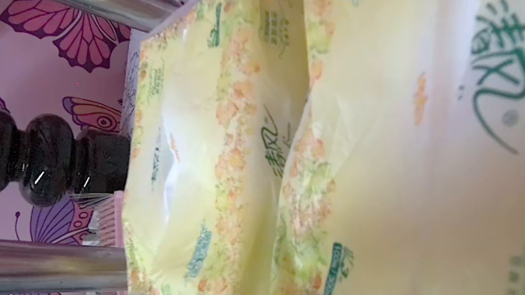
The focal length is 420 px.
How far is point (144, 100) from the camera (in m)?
0.20
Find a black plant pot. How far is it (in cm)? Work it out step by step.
Location: (54, 163)
Edge pixels: (29, 202), (42, 115)
Apparent size = √((42 − 29)² + (202 − 115)²) = 88 px
True size ≈ 9.7 cm
Depth = focal length × true size / apparent size = 420 × 9.7 / 88 = 46.3 cm
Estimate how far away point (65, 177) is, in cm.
49.1
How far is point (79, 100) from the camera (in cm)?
62.2
